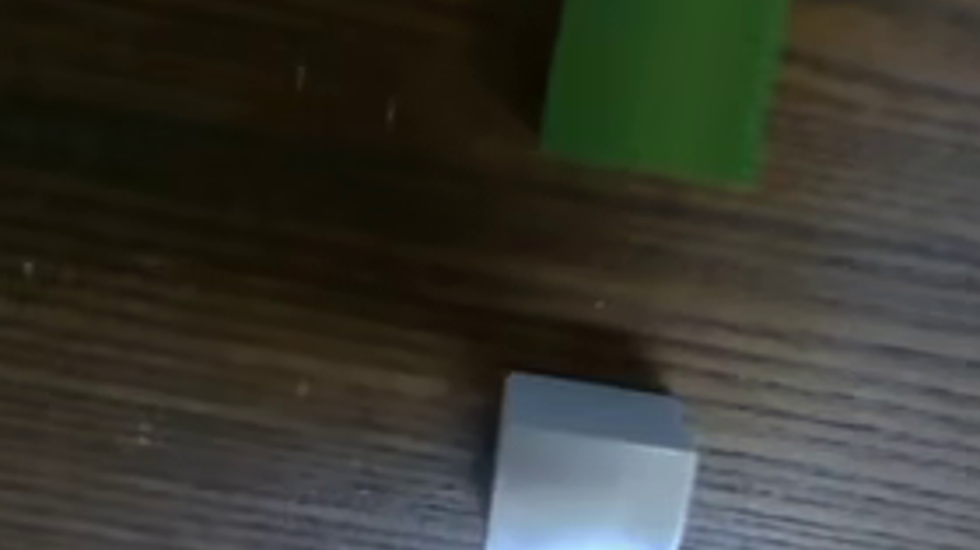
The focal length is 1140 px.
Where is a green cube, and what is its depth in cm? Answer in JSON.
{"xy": [677, 5], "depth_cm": 13.2}
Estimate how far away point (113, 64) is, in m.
0.156
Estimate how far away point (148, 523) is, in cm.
17.8
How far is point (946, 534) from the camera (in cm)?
18.6
